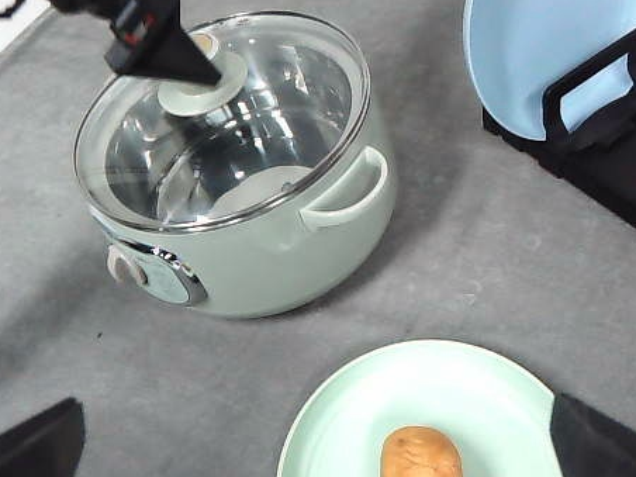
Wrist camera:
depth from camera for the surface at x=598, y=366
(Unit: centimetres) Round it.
44
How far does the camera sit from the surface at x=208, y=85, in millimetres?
459
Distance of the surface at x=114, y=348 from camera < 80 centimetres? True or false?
True
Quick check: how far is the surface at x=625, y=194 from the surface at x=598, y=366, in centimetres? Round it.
14
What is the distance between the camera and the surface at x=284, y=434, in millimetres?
467
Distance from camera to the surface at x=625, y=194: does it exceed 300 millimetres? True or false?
True
